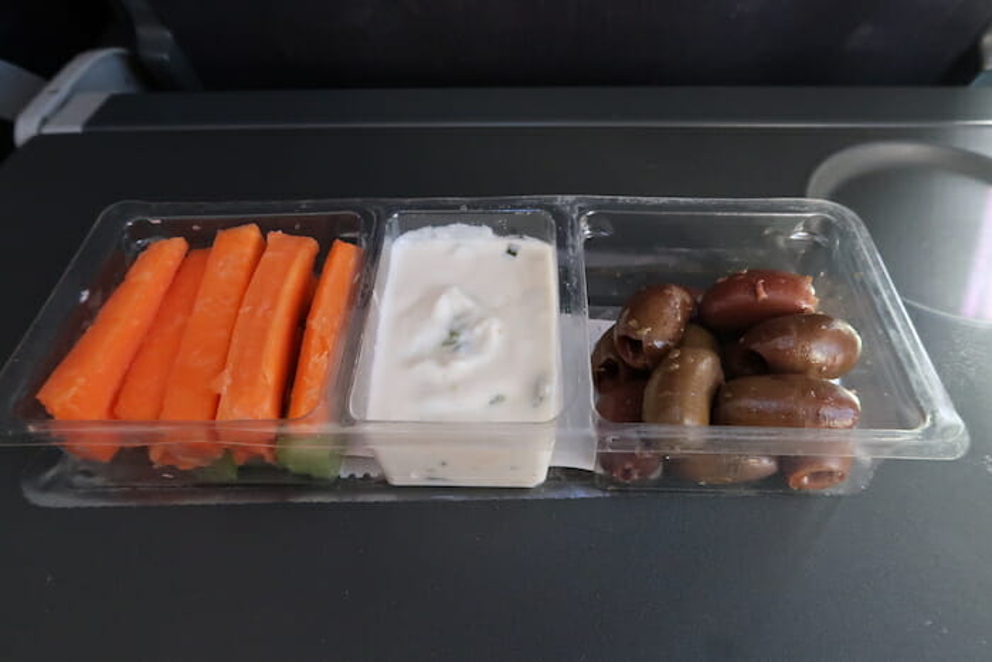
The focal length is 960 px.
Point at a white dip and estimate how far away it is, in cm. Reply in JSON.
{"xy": [465, 349], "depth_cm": 19.0}
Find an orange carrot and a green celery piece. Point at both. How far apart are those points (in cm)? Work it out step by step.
Orange carrot: at (206, 346), depth ≈ 18.9 cm
Green celery piece: at (308, 457), depth ≈ 18.1 cm
Offset in the image plane ≈ 3.0 cm
Depth offset = 18.9 - 18.1 = 0.8 cm
Straight-line distance = √(offset in the image plane² + depth offset²) = √(3.0² + 0.8²) = 3.1 cm
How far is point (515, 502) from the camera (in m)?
0.18
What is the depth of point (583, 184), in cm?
24.4
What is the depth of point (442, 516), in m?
0.18
